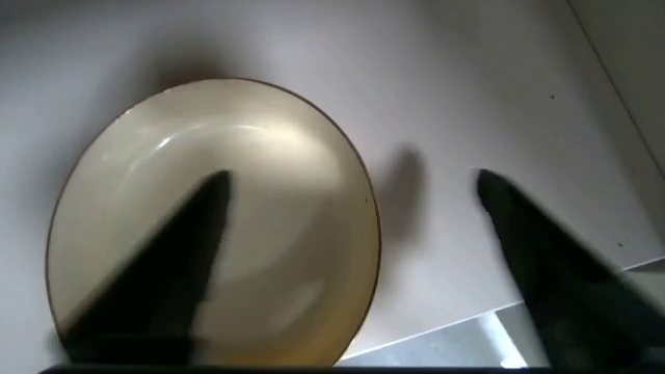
The distance between the camera and the surface at x=471, y=54 comes out to 0.197 meters.
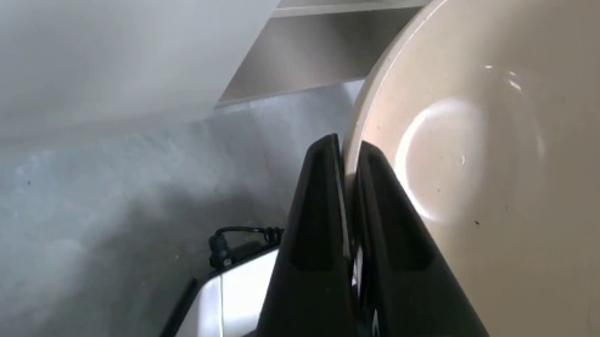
The distance between the camera and the surface at x=112, y=113 comes out to 0.523 meters.
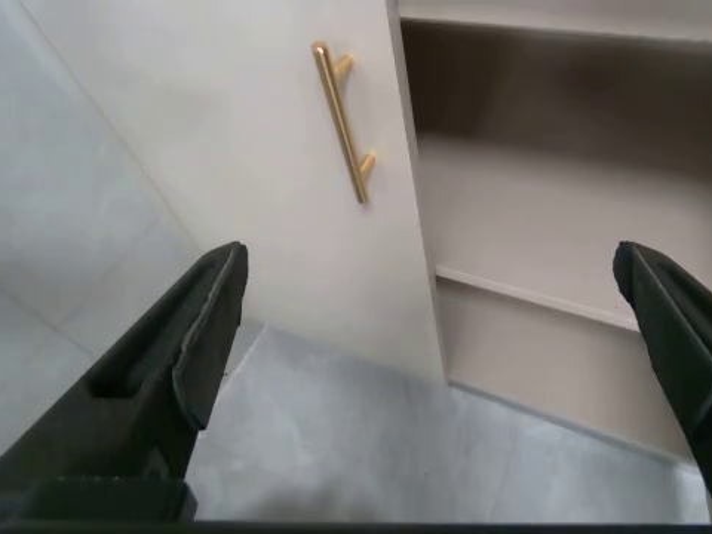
The distance between the camera and the surface at x=92, y=74 comes out to 0.541 meters.
